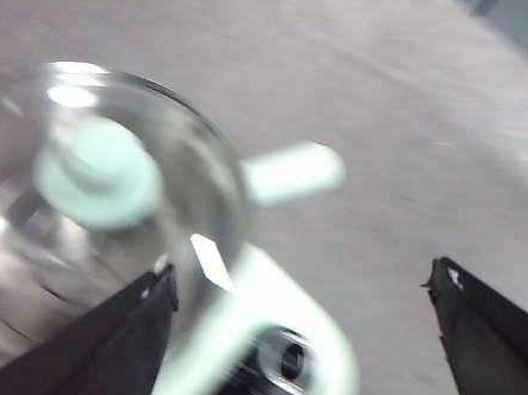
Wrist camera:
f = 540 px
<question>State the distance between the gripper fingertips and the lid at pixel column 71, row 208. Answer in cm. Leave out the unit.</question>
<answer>15.8</answer>
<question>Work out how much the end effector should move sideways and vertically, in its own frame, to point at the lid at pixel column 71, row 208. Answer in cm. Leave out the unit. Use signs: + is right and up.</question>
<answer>-10.5, -3.9</answer>
